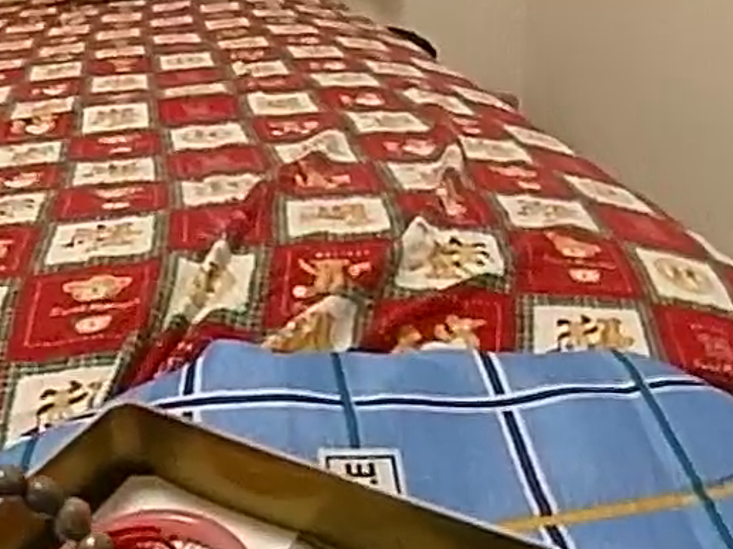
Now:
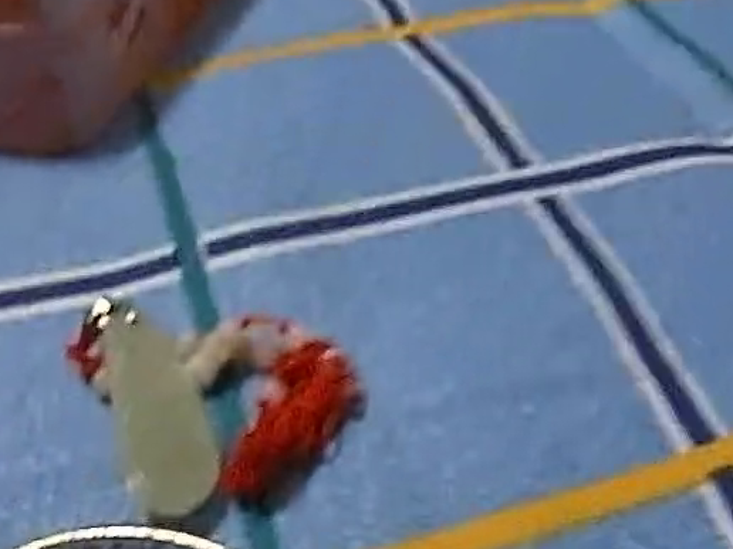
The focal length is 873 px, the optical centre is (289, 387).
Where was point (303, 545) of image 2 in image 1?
out of view
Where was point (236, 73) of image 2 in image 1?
out of view
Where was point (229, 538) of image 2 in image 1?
out of view
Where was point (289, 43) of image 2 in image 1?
out of view
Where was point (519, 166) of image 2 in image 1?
out of view
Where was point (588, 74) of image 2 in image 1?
out of view
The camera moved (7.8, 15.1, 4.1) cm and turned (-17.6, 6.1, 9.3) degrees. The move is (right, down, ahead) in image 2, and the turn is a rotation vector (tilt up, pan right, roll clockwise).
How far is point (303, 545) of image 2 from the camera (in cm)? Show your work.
In image 1: out of view, so can't triangulate
Depth ≈ 13.5 cm
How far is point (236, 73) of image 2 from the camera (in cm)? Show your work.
In image 1: out of view, so can't triangulate
Depth ≈ 22.5 cm
